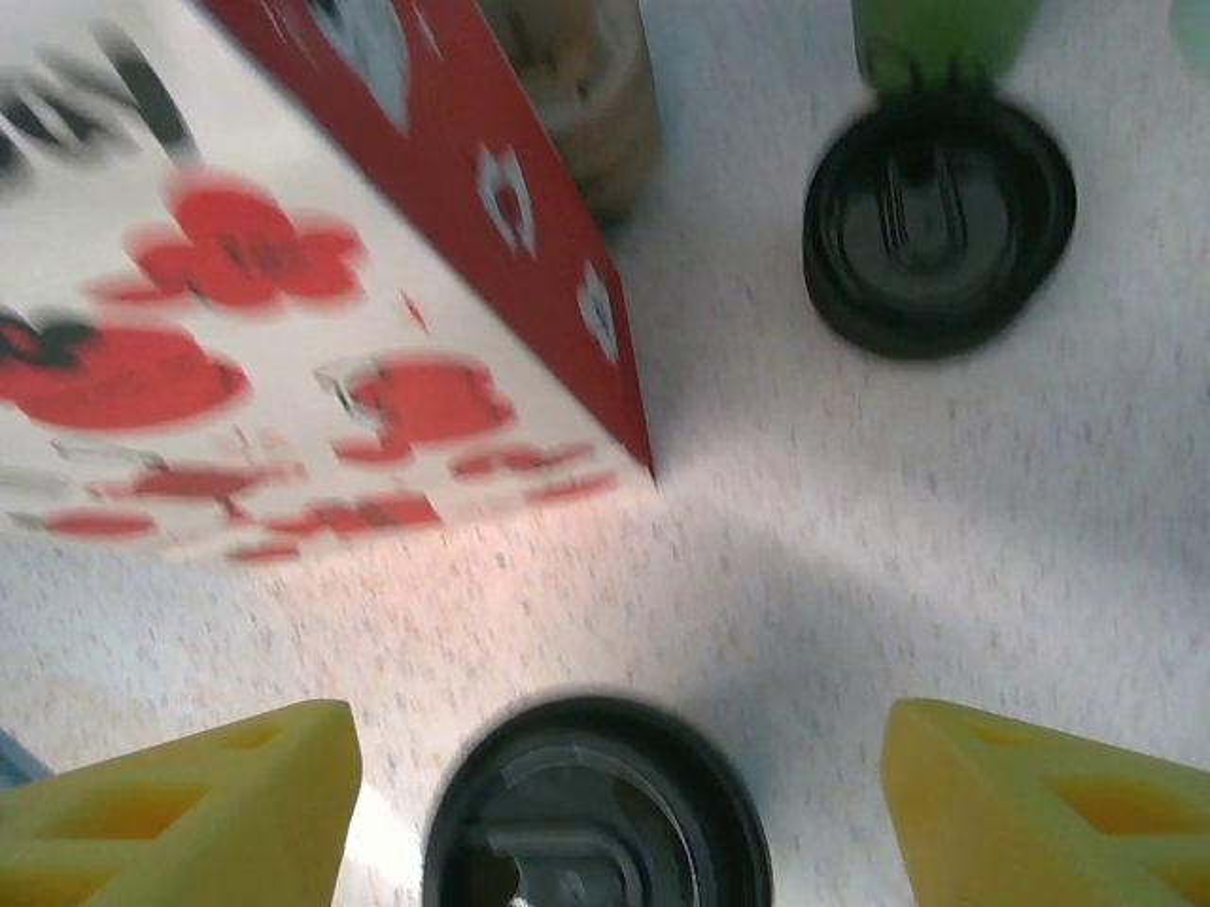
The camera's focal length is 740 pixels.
Is the cardboard box @ [312, 312] positioned on the right or on the left of the black lid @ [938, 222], as seen in the image?
left
From the camera's point of view, does the cardboard box @ [312, 312] need to move closer or farther to get to the black lid?
farther
Quick check: is the black lid narrow enough for fingers that open to 0.044 meters?
No.
